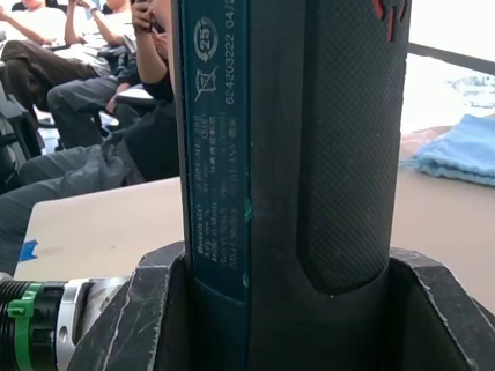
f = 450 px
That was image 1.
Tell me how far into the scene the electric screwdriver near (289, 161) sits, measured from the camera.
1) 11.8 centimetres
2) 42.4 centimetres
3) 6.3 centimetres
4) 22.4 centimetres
3
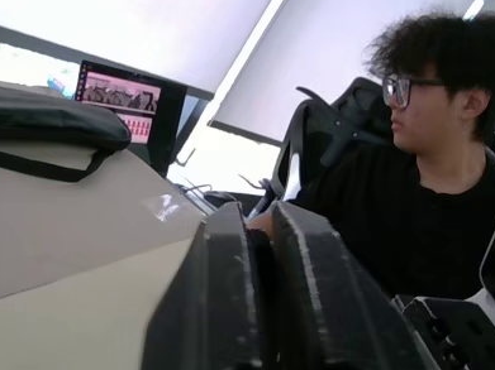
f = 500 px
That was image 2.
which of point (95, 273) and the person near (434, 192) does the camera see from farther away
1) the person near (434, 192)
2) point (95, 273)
1
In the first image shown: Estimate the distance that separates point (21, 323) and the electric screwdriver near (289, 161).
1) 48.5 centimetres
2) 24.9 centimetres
2
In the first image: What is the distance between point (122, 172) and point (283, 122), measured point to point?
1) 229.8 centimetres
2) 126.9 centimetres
2
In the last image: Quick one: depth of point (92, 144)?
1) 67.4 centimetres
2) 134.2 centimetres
1
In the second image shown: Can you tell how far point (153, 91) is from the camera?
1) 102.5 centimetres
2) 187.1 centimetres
1
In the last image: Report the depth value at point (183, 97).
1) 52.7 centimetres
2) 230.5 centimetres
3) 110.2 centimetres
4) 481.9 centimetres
3
